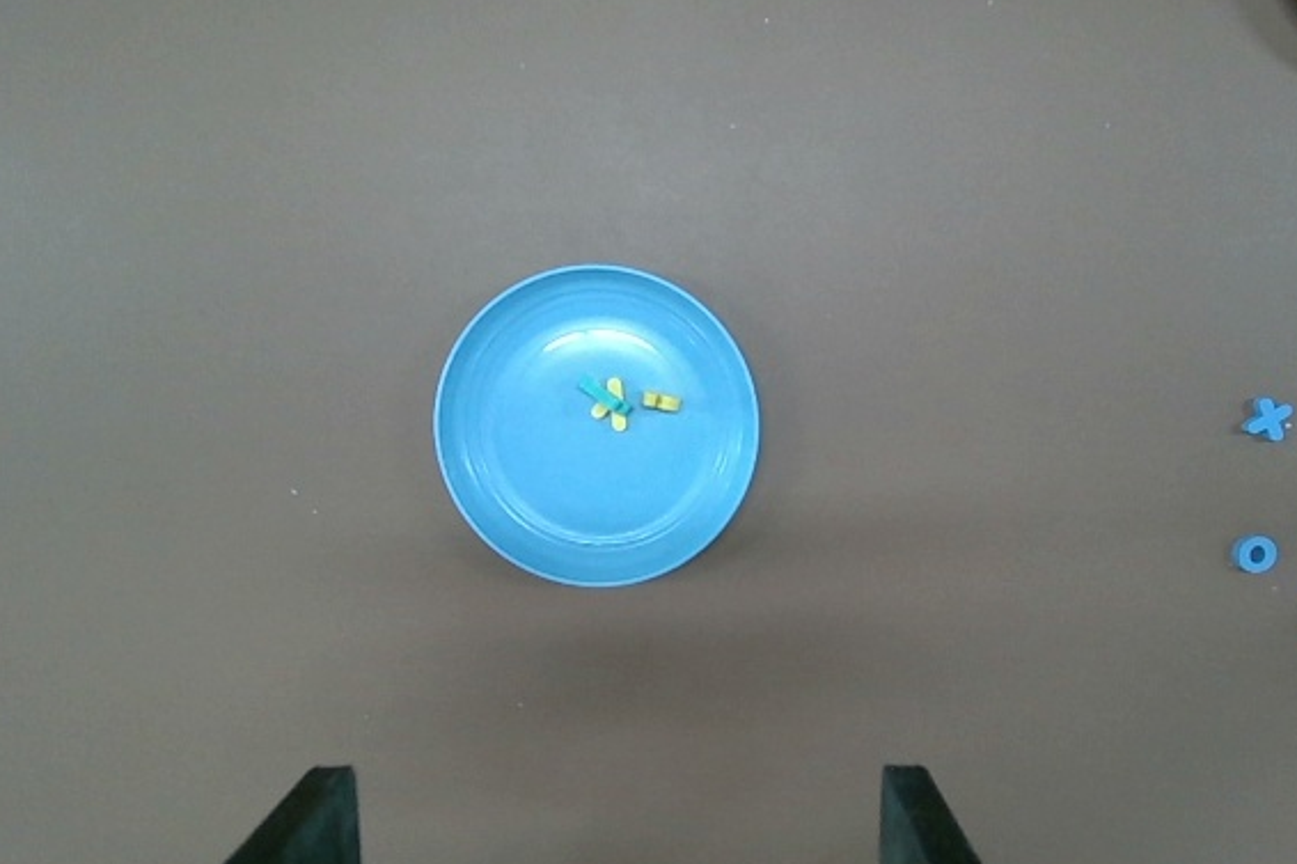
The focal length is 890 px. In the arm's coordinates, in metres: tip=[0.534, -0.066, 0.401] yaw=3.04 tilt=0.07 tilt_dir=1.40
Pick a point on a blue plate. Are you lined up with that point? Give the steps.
Blue plate: pixel (587, 503)
Spot straight below the gripper: (665, 446)
Gap right in the image ≈ -0.051 m
Gap up in the image ≈ -0.035 m
Image right, in the arm's axes = (cos(yaw), sin(yaw)) = (cos(3.04), sin(3.04)) = (-0.995, 0.101)
Image up, in the arm's axes = (-sin(yaw), cos(yaw)) = (-0.101, -0.995)
Move = gap right * image right + gap up * image up = -0.051 * (-0.995, 0.101) + (-0.035) * (-0.101, -0.995) = (0.054, 0.030) m
New position = tip + move = (0.534, -0.066) + (0.054, 0.030) = (0.588, -0.036) m
Length of the move = sqrt(0.054^2 + 0.030^2) = 0.062 m
Lined up (within 0.02 m)? 0.062 >= 0.02, so no
